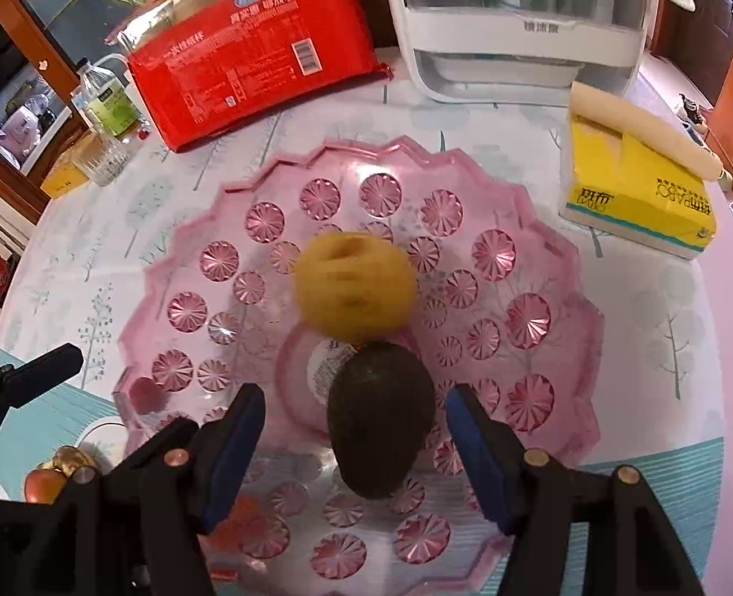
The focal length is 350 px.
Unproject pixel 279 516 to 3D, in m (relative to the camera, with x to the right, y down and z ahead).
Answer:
(-0.047, 0.120, 0.157)

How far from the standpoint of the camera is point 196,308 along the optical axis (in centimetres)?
22.0

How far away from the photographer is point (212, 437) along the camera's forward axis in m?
0.08

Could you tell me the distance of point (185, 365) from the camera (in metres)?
0.20

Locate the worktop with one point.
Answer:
(713, 362)

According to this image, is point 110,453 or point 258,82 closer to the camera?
point 110,453

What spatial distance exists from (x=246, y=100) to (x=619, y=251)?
40.4 centimetres

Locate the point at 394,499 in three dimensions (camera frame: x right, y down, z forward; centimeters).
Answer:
(1.6, 10.8, 16.0)

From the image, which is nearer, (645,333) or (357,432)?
(357,432)

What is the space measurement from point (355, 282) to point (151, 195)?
35.6 centimetres

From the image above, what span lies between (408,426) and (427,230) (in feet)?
0.40

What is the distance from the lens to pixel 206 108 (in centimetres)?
32.8

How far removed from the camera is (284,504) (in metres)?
0.17

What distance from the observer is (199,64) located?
0.29 meters

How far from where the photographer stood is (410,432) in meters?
0.15

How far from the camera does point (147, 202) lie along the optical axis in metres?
0.36

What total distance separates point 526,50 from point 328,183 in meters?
0.22

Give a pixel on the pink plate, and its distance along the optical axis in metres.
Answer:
(567, 261), 0.149 metres
